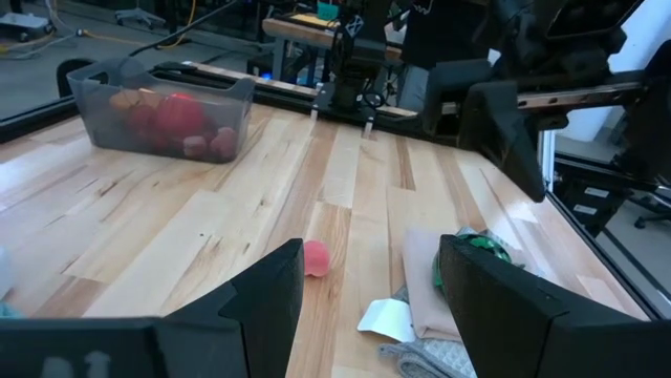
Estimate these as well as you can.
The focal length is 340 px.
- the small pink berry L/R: left
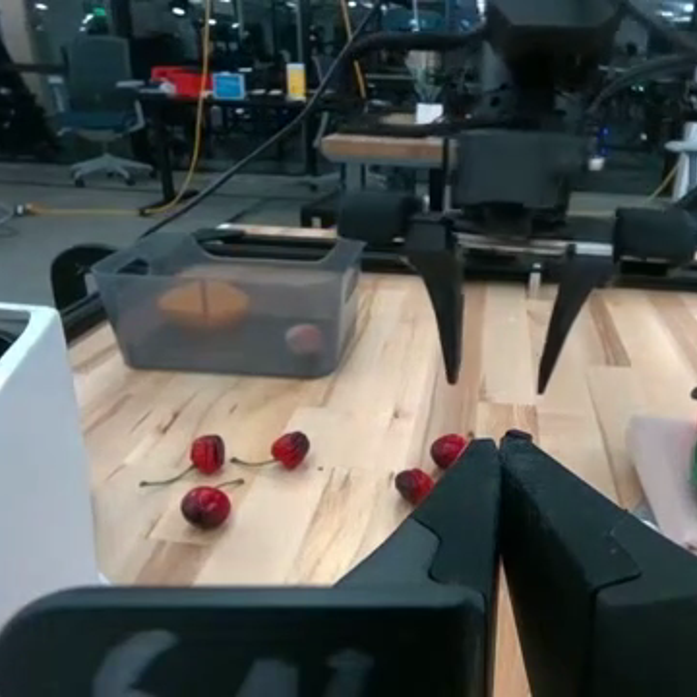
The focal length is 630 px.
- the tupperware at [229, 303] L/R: left
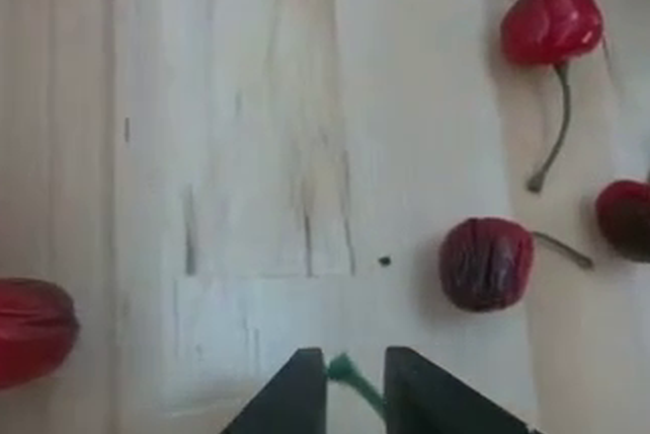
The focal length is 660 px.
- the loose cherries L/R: right
